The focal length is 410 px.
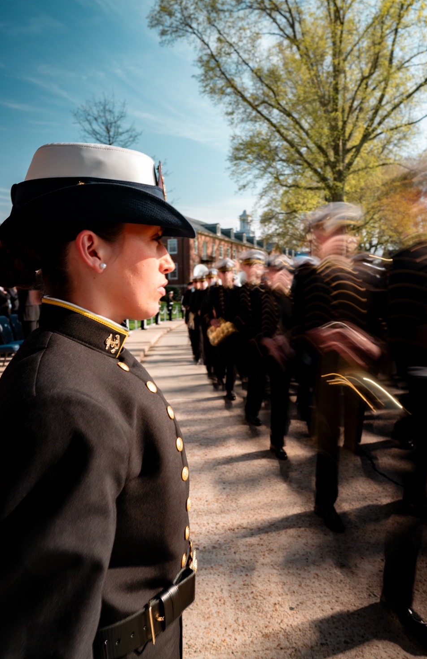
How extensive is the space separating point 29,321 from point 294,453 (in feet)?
23.0

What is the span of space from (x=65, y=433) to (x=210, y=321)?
7.39 metres

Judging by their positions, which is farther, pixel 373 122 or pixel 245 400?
pixel 373 122

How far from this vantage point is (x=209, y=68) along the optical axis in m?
15.0

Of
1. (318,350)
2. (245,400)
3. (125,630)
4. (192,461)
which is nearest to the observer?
(125,630)

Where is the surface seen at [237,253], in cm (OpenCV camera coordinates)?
(350, -1120, 6085)

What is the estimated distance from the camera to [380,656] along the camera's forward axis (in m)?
2.10

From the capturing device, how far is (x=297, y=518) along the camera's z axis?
337cm

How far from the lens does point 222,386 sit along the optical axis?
8.39 metres

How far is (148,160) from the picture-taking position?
1.20m

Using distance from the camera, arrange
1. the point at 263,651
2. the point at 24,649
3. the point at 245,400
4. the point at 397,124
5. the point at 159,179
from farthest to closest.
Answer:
the point at 397,124 > the point at 245,400 > the point at 263,651 > the point at 159,179 > the point at 24,649

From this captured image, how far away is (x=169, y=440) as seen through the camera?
1.06m

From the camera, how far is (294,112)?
14.9 metres

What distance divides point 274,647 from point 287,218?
1679cm

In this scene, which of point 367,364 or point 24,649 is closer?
point 24,649

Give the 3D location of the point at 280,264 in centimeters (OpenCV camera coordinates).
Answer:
(87, -84, 534)

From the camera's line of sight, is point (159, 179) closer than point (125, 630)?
No

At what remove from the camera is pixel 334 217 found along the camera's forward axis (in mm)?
3704

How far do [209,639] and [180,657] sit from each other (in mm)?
1065

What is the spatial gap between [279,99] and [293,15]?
2.73 metres

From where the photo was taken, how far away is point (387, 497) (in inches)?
146

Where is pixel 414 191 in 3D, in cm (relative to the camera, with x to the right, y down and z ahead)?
(153, -105, 315)

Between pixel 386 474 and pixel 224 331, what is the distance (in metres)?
3.81
